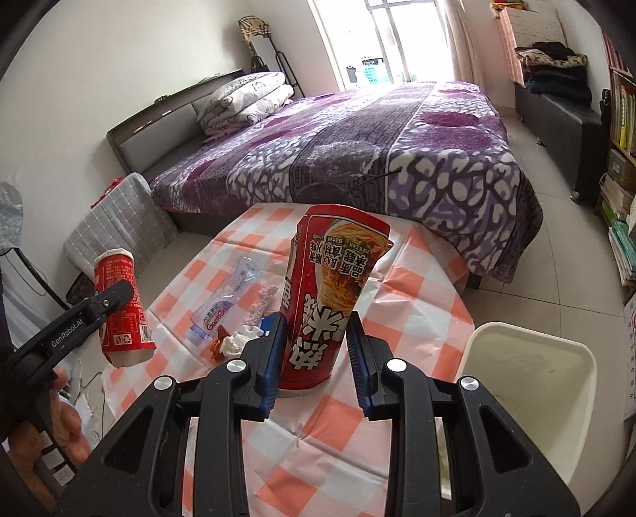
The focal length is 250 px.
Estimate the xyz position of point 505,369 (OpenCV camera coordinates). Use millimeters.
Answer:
(303, 178, 280)

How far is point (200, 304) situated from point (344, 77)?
2.739m

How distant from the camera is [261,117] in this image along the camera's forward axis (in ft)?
5.093

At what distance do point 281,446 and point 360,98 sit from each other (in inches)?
57.78

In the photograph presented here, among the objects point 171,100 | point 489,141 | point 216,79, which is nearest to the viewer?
point 489,141

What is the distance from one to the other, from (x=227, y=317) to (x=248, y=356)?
0.356 meters

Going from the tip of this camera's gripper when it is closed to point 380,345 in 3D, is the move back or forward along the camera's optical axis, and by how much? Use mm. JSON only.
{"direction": "back", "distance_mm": 39}

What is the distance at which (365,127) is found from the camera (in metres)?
0.625

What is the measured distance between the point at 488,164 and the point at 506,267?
0.701 feet

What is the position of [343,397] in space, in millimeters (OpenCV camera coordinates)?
(30, 163, 259)

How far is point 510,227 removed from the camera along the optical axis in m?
0.360

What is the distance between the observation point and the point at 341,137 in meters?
0.621

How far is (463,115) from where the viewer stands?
55.3 centimetres

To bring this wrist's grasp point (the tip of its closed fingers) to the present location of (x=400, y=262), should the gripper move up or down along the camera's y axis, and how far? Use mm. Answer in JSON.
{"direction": "up", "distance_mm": 32}

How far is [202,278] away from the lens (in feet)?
1.675

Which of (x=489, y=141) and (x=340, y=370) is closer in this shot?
(x=340, y=370)

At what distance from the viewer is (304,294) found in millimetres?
103

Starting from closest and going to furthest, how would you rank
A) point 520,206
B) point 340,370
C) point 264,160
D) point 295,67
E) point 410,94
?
point 340,370
point 520,206
point 264,160
point 410,94
point 295,67

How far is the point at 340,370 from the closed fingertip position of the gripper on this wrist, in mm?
186

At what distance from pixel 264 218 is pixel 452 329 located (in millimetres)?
492

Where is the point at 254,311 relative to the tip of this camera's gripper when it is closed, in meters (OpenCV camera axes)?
(-0.105, 0.048, 0.259)

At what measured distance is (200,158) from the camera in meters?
1.283

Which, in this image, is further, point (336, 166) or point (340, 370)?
point (336, 166)

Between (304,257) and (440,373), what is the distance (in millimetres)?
233

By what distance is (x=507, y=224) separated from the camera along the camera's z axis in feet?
1.174

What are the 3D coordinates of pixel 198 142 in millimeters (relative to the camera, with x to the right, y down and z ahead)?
(-1002, -989, 1715)

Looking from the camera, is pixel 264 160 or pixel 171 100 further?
pixel 171 100
